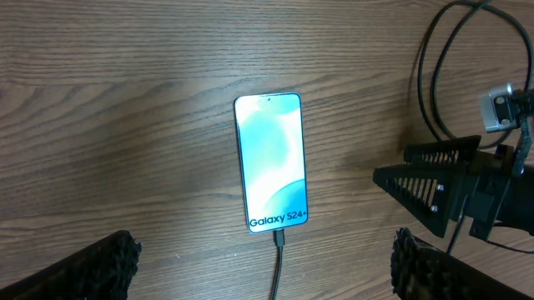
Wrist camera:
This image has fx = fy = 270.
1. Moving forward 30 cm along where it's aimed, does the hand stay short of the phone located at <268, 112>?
nope
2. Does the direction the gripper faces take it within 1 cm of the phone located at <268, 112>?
nope
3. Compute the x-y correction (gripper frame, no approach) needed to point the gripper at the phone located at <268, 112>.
0.1 cm right, 2.3 cm down
